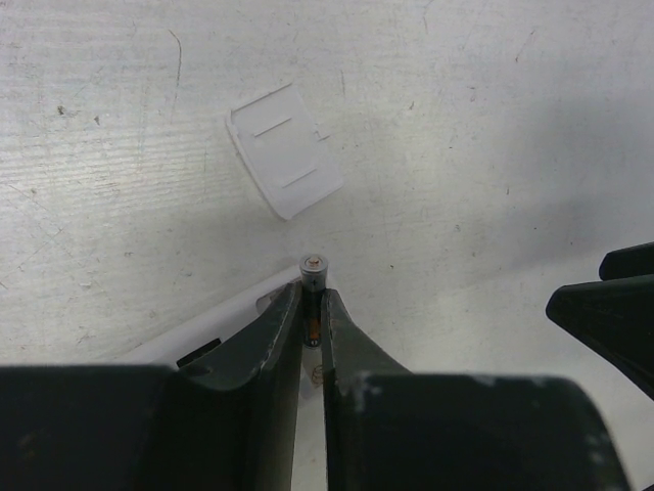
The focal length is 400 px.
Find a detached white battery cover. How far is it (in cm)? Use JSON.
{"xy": [289, 161], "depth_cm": 17.1}
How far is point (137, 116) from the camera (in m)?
0.15
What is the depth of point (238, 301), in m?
0.17
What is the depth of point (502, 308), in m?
0.22
